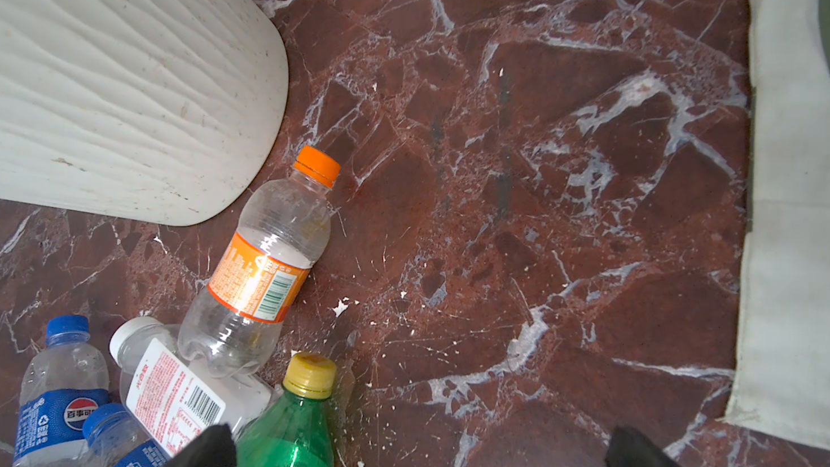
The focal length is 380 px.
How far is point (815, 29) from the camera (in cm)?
18.8
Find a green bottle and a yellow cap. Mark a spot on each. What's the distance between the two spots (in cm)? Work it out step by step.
Green bottle: at (284, 447), depth ≈ 22.2 cm
Yellow cap: at (311, 372), depth ≈ 23.1 cm
Gap across the image ≈ 3.9 cm
Depth gap = 23.1 − 22.2 = 0.9 cm
Distance = √(gap across the image² + depth gap²) = √(3.9² + 0.9²) = 4.0 cm
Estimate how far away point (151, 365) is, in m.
0.28
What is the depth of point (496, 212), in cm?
24.8
